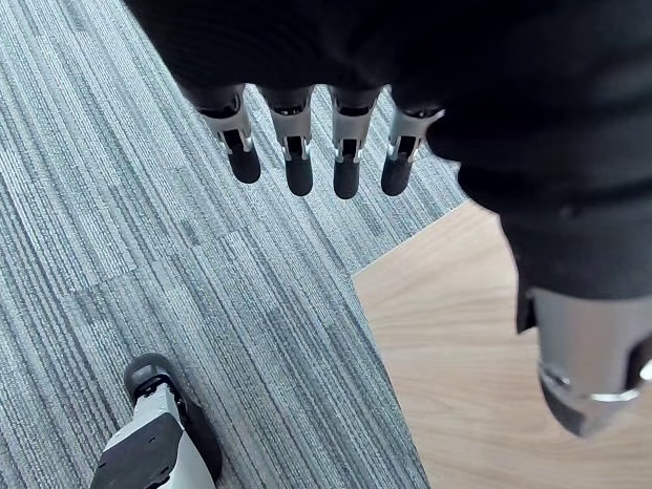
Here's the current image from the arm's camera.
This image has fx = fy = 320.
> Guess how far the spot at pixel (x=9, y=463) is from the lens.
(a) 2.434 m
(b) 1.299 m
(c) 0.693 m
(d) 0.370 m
d
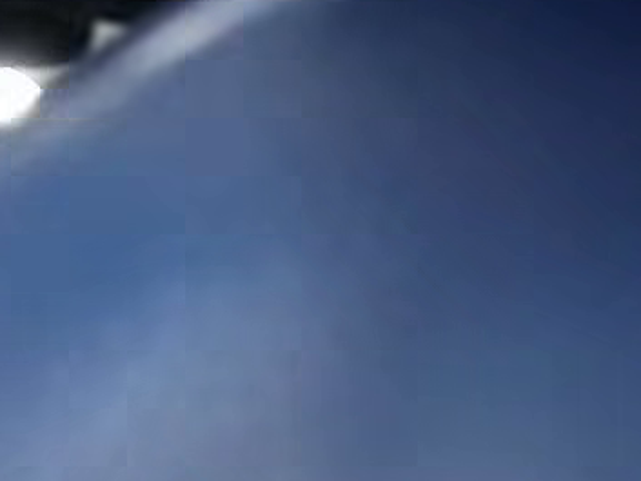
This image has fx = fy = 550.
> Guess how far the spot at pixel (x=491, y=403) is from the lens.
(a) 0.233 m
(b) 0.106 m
b
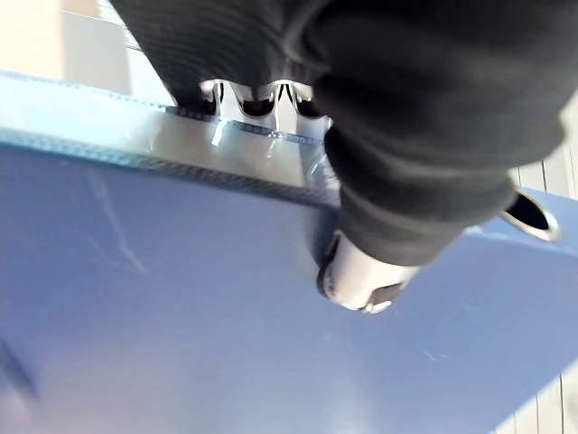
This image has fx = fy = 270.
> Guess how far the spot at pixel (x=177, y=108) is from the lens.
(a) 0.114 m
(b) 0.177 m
a
